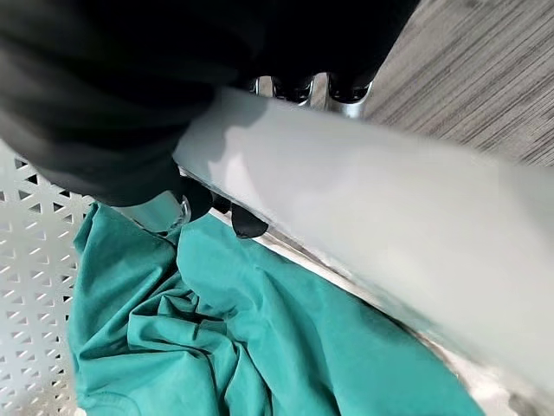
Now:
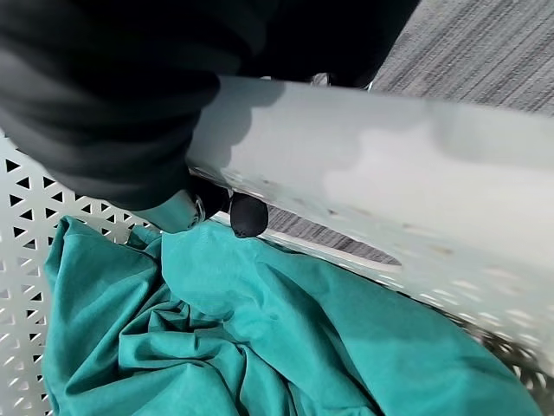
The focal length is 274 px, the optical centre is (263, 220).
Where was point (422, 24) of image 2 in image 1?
[388, 92]
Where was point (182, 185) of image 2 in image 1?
on the gripper
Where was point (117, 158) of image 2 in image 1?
on the gripper
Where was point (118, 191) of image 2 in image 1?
on the gripper
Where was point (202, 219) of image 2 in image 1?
on the gripper
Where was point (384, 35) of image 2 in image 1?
on the gripper
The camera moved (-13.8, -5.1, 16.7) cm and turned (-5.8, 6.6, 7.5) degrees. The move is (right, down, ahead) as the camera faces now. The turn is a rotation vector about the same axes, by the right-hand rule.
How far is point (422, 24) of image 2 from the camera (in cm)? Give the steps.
Match in image 1: (388, 92)
Lens distortion: small
With the camera's turn undone = (388, 92) rotated by (5.8, -6.6, -7.5) degrees = (338, 49)
Parallax in x = 338 - 422 = -84 px
Pixels from centre = 338 - 263 = 75 px
Depth = (focal length · move right - pixels from centre · move ahead) / parallax = (274 · (-13.8) - 75 · 16.7) / (-84) = (-3781.2 - 1252.5) / (-84) = -5033.7 / (-84) = 59.9 cm
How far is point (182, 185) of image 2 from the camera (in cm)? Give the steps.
Match in image 1: it moves with the camera, so can't triangulate
Estimated depth ≈ 8.2 cm
